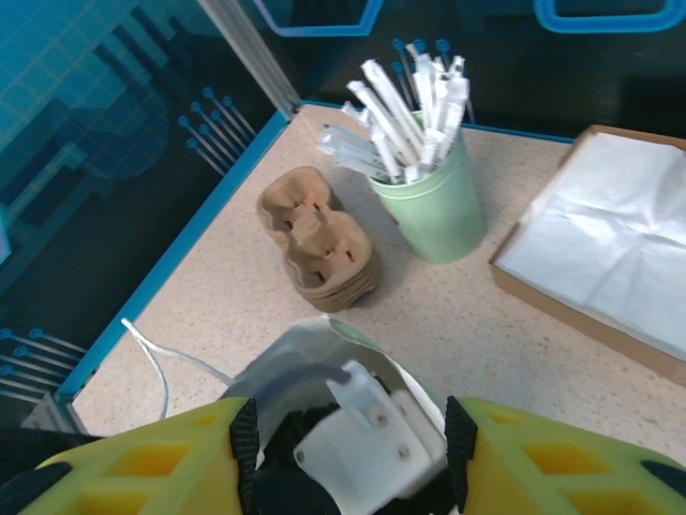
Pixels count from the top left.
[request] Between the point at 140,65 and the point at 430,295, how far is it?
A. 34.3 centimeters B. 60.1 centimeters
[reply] B
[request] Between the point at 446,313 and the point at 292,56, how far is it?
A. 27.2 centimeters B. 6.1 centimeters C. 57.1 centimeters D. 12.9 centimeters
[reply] C
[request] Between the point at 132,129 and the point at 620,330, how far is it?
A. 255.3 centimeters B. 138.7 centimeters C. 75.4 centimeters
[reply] C
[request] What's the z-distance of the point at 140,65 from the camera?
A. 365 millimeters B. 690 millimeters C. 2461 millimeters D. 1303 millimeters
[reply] B
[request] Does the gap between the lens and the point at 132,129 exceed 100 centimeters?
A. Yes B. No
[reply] B
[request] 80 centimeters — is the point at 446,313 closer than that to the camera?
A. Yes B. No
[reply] A
